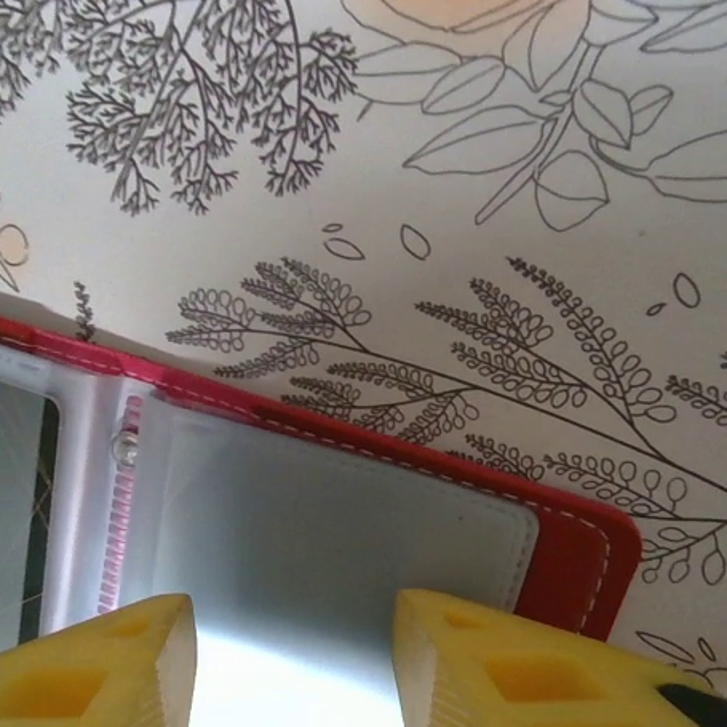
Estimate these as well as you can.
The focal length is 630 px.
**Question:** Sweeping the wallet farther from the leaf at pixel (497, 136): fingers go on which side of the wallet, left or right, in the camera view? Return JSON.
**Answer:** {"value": "right"}

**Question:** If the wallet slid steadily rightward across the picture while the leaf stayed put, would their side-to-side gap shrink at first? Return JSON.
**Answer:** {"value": "yes"}

